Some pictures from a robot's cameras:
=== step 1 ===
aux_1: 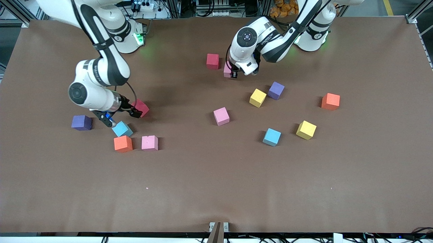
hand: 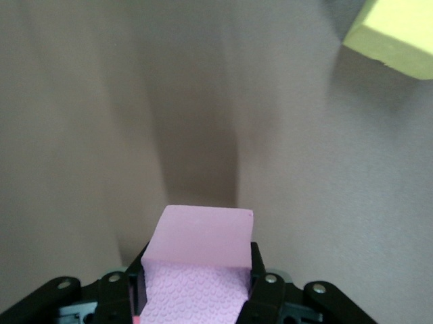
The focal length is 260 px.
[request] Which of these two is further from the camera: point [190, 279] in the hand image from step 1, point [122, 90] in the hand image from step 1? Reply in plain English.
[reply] Seen from the camera, of point [190, 279] in the hand image from step 1 and point [122, 90] in the hand image from step 1 the further one is point [122, 90] in the hand image from step 1.
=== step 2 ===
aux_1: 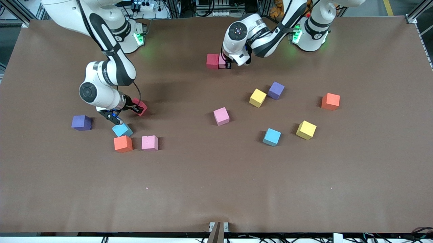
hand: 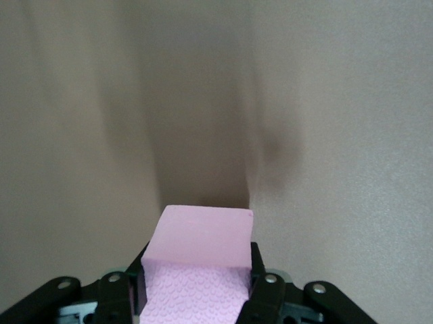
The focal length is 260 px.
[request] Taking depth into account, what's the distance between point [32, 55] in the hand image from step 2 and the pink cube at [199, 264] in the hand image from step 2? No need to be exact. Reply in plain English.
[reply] The direct distance between point [32, 55] in the hand image from step 2 and the pink cube at [199, 264] in the hand image from step 2 works out to 231 millimeters.
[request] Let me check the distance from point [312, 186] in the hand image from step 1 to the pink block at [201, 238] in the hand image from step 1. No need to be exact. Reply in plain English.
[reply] In the real scene, point [312, 186] in the hand image from step 1 and the pink block at [201, 238] in the hand image from step 1 are separated by 115 millimeters, point to point.
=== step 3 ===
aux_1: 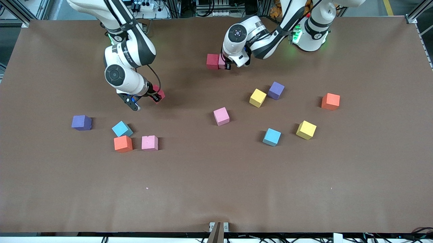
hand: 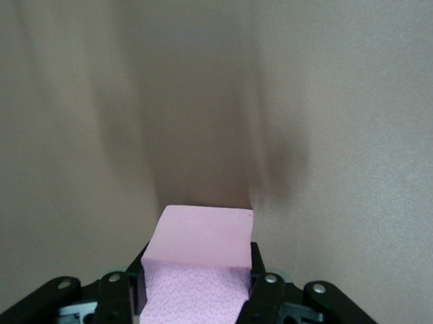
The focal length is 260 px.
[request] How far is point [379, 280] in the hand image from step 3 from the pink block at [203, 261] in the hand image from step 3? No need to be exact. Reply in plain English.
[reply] The direct distance between point [379, 280] in the hand image from step 3 and the pink block at [203, 261] in the hand image from step 3 works out to 121 millimeters.
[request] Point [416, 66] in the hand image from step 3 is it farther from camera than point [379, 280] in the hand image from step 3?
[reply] No.
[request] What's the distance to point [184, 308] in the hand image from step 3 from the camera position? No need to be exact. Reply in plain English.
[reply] The camera's distance to point [184, 308] in the hand image from step 3 comes out to 128 millimeters.
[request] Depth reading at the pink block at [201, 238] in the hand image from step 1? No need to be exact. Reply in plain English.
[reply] In camera coordinates, the pink block at [201, 238] in the hand image from step 1 has a depth of 145 millimeters.
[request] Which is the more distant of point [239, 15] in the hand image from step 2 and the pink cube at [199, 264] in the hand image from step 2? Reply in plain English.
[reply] As for point [239, 15] in the hand image from step 2 and the pink cube at [199, 264] in the hand image from step 2, the farther away is point [239, 15] in the hand image from step 2.
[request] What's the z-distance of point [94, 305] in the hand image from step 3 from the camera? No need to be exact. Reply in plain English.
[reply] Measured from the camera, point [94, 305] in the hand image from step 3 is 103 millimeters away.
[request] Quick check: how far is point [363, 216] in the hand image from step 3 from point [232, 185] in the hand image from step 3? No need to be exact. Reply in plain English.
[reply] A straight line from point [363, 216] in the hand image from step 3 to point [232, 185] in the hand image from step 3 would be 84 millimeters long.
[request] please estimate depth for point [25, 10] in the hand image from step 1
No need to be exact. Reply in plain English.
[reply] Measured from the camera, point [25, 10] in the hand image from step 1 is 245 millimeters away.
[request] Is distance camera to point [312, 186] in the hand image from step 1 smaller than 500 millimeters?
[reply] Yes.
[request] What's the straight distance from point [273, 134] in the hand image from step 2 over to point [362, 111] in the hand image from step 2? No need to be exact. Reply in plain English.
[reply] Measured in 3D, the distance from point [273, 134] in the hand image from step 2 to point [362, 111] in the hand image from step 2 is 55 millimeters.
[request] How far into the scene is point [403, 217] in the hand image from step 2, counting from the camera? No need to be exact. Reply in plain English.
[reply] The camera sees point [403, 217] in the hand image from step 2 at a depth of 165 millimeters.
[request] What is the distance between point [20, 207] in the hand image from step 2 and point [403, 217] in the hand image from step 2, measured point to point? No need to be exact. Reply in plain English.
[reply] The estimated distance from point [403, 217] in the hand image from step 2 to point [20, 207] in the hand image from step 2 is 349 millimeters.
